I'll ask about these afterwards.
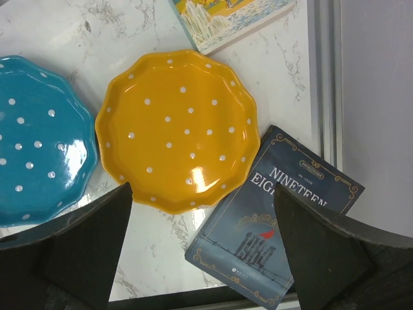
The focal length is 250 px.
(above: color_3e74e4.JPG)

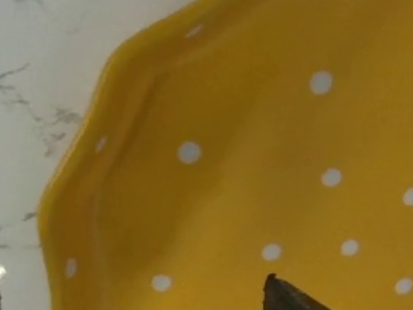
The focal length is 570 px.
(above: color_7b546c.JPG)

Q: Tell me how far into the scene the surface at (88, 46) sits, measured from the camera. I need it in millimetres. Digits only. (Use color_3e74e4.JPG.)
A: 303
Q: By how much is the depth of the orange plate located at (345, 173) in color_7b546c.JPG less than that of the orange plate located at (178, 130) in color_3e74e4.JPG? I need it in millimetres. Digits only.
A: 121
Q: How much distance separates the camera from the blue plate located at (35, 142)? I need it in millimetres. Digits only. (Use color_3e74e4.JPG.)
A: 300
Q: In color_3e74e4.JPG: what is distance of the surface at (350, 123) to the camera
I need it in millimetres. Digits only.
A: 361
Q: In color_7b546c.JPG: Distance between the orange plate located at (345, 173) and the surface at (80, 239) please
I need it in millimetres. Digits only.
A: 89
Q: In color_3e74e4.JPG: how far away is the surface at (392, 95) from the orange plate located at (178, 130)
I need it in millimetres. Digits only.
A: 256
